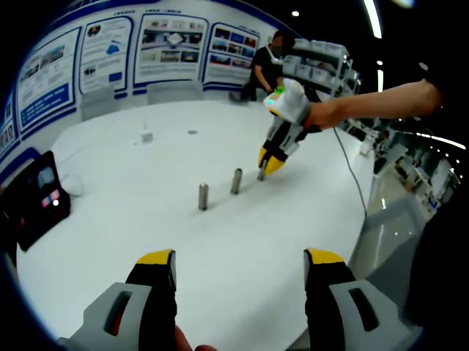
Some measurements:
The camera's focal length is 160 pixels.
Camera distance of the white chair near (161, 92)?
829 mm
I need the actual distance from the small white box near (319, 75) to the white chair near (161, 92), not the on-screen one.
2315 mm
